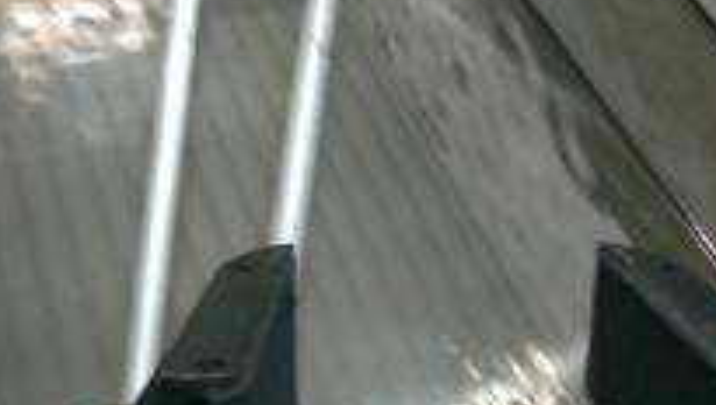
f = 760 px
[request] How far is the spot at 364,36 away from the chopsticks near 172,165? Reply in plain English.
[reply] The vector from the spot at 364,36 to the chopsticks near 172,165 has a length of 9.2 cm.
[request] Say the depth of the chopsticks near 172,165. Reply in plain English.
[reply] The photo places the chopsticks near 172,165 at a depth of 23.3 cm.
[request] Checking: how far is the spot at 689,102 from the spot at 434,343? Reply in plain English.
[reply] From the spot at 689,102 to the spot at 434,343 it is 9.8 cm.
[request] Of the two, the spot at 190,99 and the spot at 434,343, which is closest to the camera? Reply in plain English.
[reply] Of the two, the spot at 190,99 and the spot at 434,343, the one nearest the camera is the spot at 434,343.
